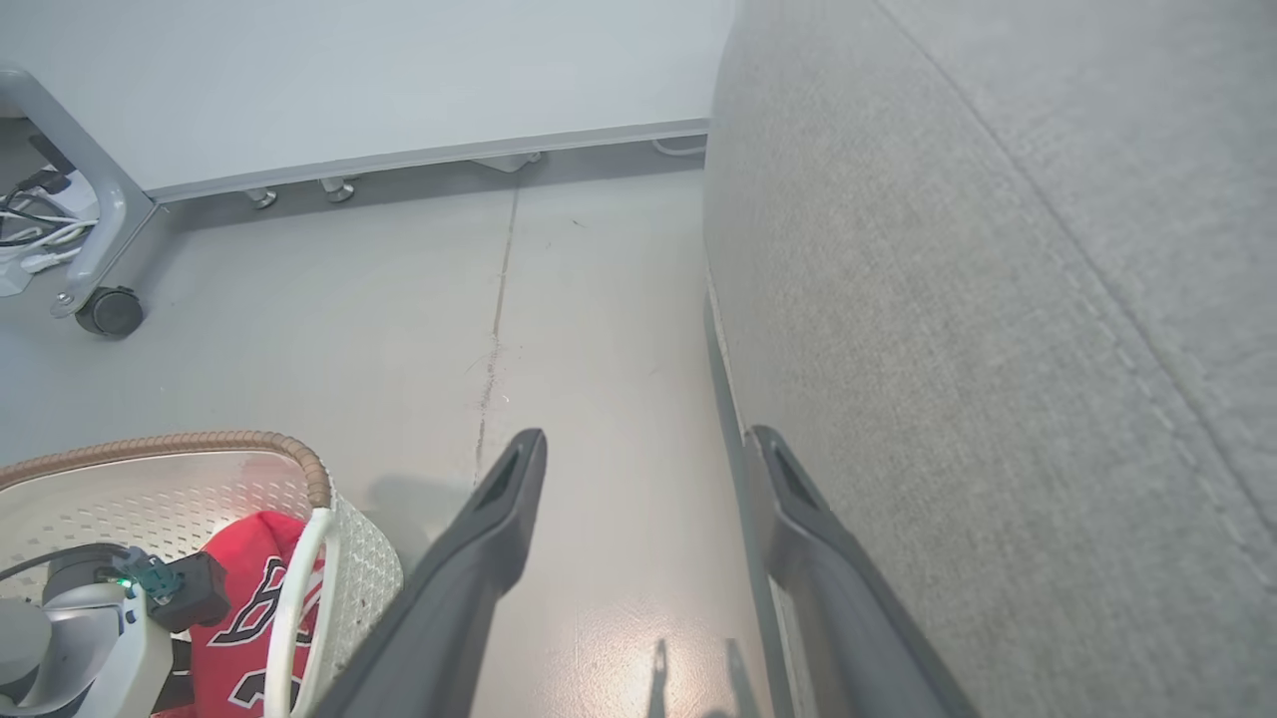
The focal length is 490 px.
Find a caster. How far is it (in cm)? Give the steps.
Position in the image: (108, 311)
Opposite edges: (93, 332), (133, 292)
Apparent size = √((133 − 93)² + (332 − 292)²) = 57 px
Actual size ≈ 6.0 cm
Depth = focal length × actual size ÷ apparent size = 490 × 6.0 ÷ 57 = 51.6 cm
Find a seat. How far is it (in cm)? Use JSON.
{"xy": [999, 299], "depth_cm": 11.0}
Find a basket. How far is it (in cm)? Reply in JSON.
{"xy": [199, 445], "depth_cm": 29.5}
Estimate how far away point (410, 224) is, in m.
0.639
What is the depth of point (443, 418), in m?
0.466
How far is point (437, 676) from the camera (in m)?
0.057
